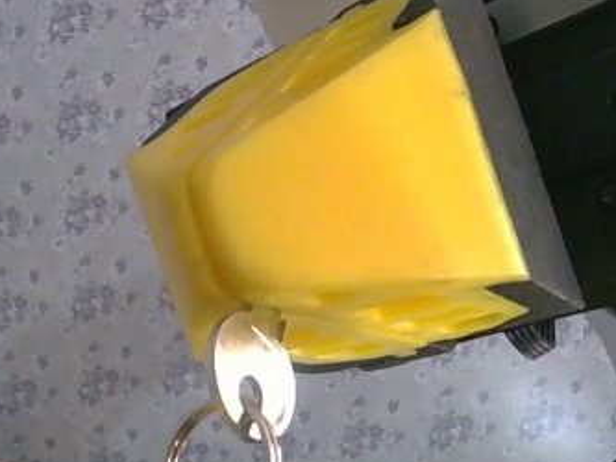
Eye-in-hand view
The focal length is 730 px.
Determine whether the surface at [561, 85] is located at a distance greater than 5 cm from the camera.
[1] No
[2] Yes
[2] Yes
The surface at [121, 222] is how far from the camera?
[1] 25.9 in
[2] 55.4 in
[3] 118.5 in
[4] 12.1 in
[1] 25.9 in
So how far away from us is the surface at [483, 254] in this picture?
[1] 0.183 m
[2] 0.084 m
[2] 0.084 m
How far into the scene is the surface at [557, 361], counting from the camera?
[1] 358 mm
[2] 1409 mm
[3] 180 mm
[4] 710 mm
[4] 710 mm
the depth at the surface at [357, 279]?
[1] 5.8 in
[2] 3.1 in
[2] 3.1 in
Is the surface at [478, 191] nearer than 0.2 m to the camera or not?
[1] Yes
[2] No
[1] Yes
